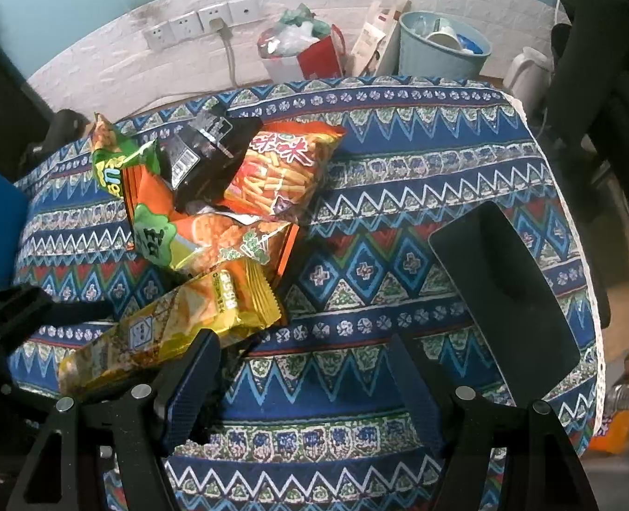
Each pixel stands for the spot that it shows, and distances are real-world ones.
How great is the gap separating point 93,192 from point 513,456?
388mm

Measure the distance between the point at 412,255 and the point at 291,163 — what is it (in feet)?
0.367

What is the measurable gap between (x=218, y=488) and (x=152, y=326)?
4.70 inches

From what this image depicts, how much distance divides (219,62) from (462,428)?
0.937 m

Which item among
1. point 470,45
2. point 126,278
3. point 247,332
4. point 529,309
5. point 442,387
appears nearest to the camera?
point 442,387

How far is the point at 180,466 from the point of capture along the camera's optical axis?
5.74 inches

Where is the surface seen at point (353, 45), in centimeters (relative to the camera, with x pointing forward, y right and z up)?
(63.9, 11.5, 58.6)

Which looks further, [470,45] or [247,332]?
[470,45]

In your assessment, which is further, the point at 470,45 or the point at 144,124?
the point at 470,45

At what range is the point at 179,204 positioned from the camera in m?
0.194

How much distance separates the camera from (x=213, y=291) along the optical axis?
0.464ft

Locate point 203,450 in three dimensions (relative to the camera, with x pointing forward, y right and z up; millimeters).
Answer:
(154, -76, -135)

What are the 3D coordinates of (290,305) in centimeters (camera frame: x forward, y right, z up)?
(20.7, -1.7, -3.6)

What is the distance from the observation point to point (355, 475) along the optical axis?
141 millimetres

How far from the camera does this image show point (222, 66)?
0.693 metres

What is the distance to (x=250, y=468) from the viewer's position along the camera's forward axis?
147 millimetres

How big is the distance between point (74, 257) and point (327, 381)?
0.275 meters

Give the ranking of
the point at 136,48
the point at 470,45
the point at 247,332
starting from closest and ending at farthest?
1. the point at 247,332
2. the point at 470,45
3. the point at 136,48

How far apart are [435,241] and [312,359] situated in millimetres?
126

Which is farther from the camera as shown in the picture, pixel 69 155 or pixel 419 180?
pixel 69 155

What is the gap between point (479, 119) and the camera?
0.233 meters

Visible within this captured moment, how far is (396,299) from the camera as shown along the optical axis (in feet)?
0.656

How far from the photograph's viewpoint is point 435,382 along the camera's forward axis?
0.255ft
